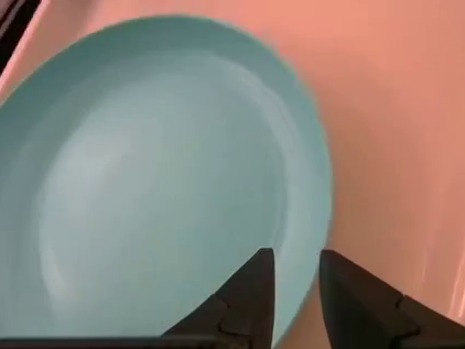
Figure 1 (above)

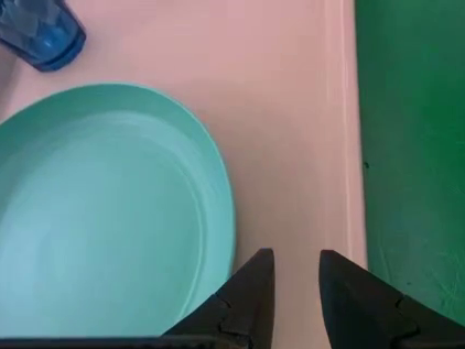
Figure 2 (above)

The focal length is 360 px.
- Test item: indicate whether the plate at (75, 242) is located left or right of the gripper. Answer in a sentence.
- Relative to the end effector, the plate at (75, 242) falls on the left.
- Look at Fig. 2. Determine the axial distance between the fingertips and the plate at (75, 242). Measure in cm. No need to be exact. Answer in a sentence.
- The approach-axis offset between the TCP and the plate at (75, 242) is 16cm.
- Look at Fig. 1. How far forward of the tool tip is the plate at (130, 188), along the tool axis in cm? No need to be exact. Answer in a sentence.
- The forward distance from the fingertips along the gripper's axis to the plate at (130, 188) is 16cm.
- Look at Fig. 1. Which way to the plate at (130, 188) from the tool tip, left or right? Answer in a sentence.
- For alignment with the plate at (130, 188), the direction of travel is left.
